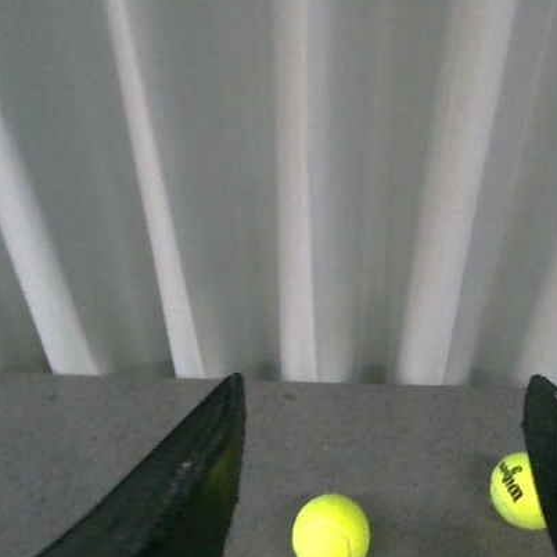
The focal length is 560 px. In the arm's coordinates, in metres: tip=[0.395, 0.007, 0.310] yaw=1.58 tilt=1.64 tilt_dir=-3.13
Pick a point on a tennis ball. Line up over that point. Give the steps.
Tennis ball: pixel (331, 528)
Where the gripper would land: below the image
Gap right in the image ≈ -0.003 m
Gap up in the image ≈ 0.237 m
Image right, in the arm's axes = (cos(yaw), sin(yaw)) = (cos(1.58), sin(1.58)) = (-0.009, 1.000)
Image up, in the arm's axes = (-sin(yaw), cos(yaw)) = (-1.000, -0.009)
Move = gap right × image right + gap up × image up = -0.003 × (-0.009, 1.000) + 0.237 × (-1.000, -0.009) = (-0.237, -0.005) m
Target = tip + move = (0.395, 0.007) + (-0.237, -0.005) = (0.158, 0.002) m
Distance to move = √((-0.237)² + (-0.005)²) = 0.237 m
Already lined up (within 0.02 m)? 0.237 ≥ 0.02, so no
